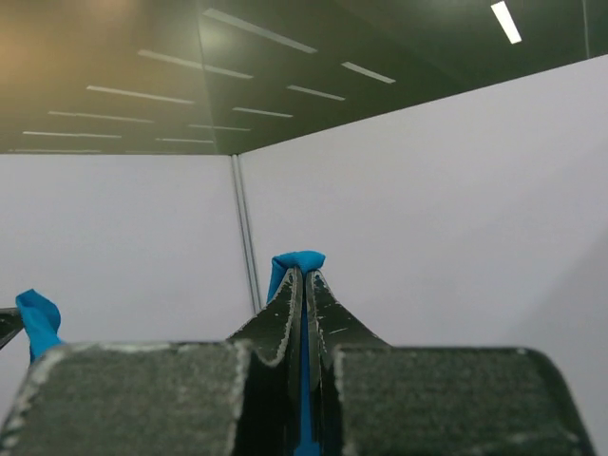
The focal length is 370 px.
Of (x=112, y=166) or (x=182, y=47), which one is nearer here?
(x=112, y=166)

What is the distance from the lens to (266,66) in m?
2.481

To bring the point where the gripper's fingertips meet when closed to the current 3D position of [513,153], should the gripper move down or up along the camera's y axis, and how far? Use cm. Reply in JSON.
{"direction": "up", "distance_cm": 17.6}

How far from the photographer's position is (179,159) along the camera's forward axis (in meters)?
1.038

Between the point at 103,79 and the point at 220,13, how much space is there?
0.751m

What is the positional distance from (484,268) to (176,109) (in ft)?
7.386

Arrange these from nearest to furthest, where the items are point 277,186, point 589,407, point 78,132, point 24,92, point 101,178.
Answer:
1. point 589,407
2. point 101,178
3. point 277,186
4. point 24,92
5. point 78,132

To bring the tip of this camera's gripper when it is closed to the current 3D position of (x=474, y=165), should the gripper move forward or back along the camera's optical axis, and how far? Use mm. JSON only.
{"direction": "forward", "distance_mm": 654}

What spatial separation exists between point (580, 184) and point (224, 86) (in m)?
2.300

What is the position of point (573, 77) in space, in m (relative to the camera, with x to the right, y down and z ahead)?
(0.492, -0.285, 0.683)

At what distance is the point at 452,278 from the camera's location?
869mm

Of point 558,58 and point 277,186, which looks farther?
point 558,58

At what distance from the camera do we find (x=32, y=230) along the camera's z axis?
798mm

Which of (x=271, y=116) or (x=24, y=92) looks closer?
(x=24, y=92)

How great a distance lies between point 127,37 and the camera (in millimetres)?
1906

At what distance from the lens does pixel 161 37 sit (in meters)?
1.993

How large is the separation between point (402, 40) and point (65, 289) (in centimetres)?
259.3

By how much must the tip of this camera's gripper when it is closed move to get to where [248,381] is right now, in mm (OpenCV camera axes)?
(-5, -2, -113)

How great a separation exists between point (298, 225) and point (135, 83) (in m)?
1.670

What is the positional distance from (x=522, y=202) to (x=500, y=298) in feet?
0.707

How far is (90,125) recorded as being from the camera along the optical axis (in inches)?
90.57

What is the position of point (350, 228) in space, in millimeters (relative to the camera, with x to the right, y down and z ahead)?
(112, -6, 1006)

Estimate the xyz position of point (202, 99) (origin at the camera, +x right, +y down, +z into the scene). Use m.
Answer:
(-0.707, -0.879, 2.477)

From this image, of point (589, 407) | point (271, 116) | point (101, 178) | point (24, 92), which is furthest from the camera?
point (271, 116)

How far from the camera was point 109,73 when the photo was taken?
203.5 centimetres

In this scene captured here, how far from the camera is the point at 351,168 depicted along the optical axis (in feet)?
3.197

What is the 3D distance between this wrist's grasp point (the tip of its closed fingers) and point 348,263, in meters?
0.886
